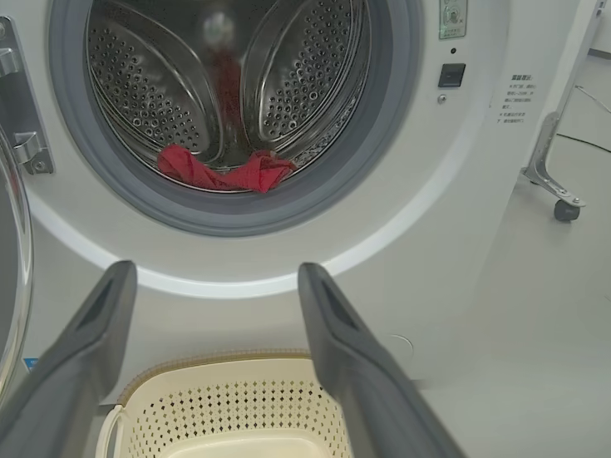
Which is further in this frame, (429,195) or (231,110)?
(231,110)

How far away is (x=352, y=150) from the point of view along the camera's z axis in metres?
0.392

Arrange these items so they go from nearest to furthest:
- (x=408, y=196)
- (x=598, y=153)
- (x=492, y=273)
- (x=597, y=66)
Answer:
(x=408, y=196) → (x=492, y=273) → (x=598, y=153) → (x=597, y=66)

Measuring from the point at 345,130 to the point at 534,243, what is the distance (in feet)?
2.320

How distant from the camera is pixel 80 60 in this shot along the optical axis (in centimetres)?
28.6

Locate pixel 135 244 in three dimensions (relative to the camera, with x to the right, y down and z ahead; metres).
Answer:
(-0.173, 0.018, 0.399)

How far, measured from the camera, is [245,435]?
0.504 metres

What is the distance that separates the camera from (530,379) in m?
0.652

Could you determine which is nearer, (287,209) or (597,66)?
(287,209)

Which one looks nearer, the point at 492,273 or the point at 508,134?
the point at 508,134

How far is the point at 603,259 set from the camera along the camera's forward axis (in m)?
0.924

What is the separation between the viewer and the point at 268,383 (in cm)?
48.5

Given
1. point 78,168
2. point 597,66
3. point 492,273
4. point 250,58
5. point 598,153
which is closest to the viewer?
point 78,168

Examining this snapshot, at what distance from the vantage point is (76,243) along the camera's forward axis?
0.369m

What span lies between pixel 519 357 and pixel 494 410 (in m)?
0.124

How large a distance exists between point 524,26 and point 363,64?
0.124m

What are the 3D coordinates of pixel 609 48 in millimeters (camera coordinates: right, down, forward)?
(1708, -1025, 2537)

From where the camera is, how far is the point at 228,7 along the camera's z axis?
1.855 ft

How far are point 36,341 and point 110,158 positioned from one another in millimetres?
242

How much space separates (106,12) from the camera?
1.732 ft

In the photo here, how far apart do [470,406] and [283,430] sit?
10.14 inches

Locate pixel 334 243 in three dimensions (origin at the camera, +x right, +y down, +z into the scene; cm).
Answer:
(2.9, 1.6, 44.8)

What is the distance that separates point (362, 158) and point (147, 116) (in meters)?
0.397
